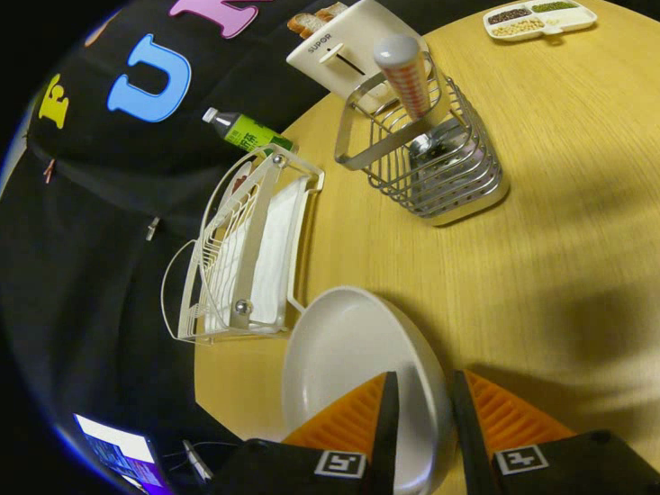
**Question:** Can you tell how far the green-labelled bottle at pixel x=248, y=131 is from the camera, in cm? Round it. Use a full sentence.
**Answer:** The distance between the camera and the green-labelled bottle at pixel x=248, y=131 comes out to 48cm.

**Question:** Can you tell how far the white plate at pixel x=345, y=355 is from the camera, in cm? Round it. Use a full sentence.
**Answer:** The distance between the camera and the white plate at pixel x=345, y=355 comes out to 23cm.

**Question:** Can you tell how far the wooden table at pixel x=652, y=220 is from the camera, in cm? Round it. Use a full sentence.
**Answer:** The distance between the camera and the wooden table at pixel x=652, y=220 comes out to 9cm.

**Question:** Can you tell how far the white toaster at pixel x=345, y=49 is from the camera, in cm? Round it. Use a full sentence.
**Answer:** The distance between the camera and the white toaster at pixel x=345, y=49 comes out to 26cm.

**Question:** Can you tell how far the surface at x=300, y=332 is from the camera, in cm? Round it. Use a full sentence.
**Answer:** The distance between the camera and the surface at x=300, y=332 comes out to 26cm.

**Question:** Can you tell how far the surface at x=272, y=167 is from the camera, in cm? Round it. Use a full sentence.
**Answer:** The distance between the camera and the surface at x=272, y=167 comes out to 35cm.

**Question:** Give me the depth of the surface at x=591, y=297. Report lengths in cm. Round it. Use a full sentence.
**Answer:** From where the picture was taken, the surface at x=591, y=297 is about 11cm away.

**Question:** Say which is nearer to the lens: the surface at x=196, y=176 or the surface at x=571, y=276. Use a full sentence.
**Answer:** Looking at the surface at x=196, y=176 and the surface at x=571, y=276, the camera sits closer to the surface at x=571, y=276.

